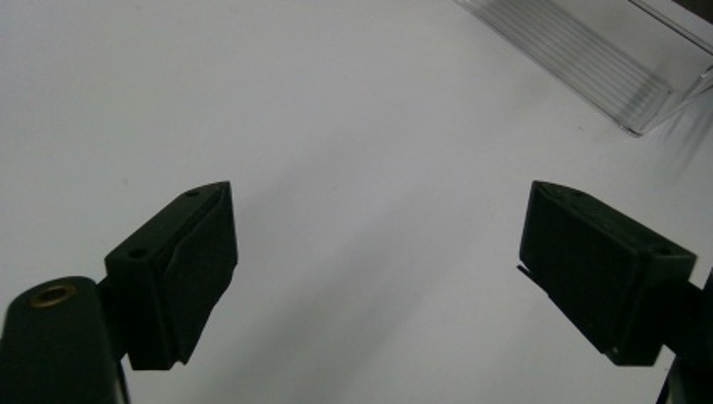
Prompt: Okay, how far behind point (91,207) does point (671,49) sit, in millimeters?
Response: 175 millimeters

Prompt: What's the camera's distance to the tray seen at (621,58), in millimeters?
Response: 332 millimeters

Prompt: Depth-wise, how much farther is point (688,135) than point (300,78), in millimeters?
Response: 55 millimeters

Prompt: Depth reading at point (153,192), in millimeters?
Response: 190 millimeters

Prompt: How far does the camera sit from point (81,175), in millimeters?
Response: 186 millimeters

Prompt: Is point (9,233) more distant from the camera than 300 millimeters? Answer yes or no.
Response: No

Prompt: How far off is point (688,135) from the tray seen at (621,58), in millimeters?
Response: 89 millimeters

